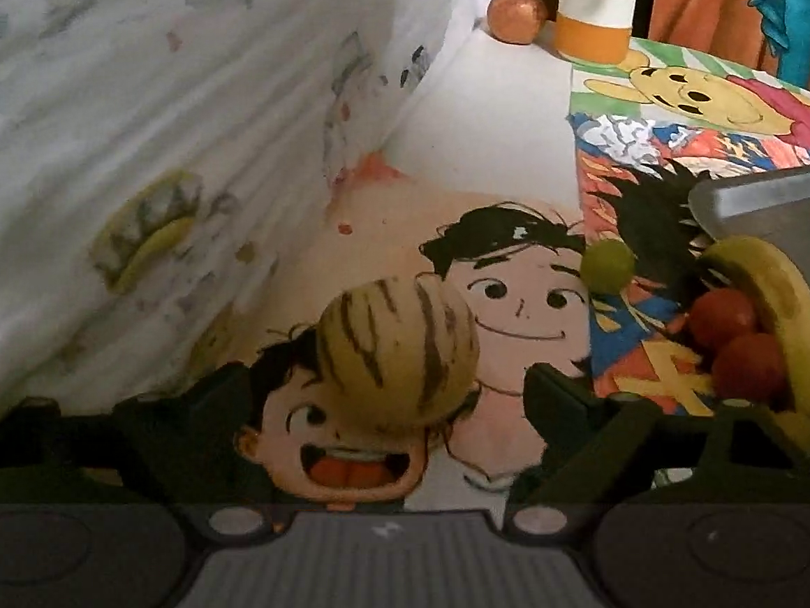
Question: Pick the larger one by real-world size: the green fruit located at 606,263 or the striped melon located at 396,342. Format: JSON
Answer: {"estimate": "striped melon"}

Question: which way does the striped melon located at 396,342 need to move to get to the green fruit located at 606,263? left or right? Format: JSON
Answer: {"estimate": "right"}

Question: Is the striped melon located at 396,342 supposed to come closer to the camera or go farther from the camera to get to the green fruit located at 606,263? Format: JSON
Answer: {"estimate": "farther"}

